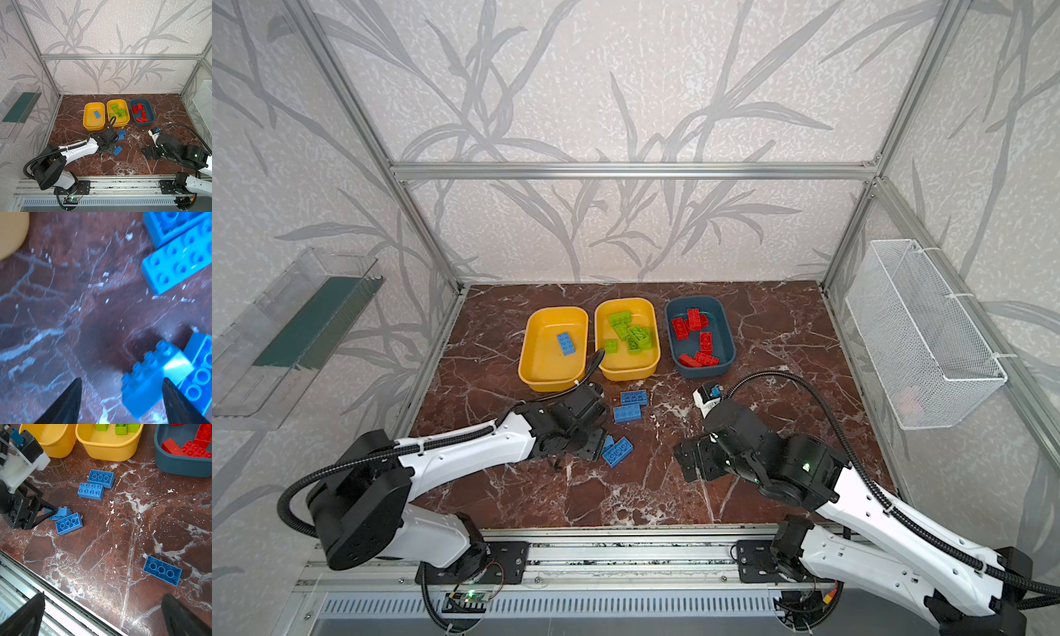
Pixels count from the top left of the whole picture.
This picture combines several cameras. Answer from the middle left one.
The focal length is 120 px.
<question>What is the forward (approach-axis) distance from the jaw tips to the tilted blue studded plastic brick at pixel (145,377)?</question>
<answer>8 mm.</answer>
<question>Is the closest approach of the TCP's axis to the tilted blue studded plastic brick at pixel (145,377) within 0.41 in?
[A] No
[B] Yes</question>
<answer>[A]</answer>
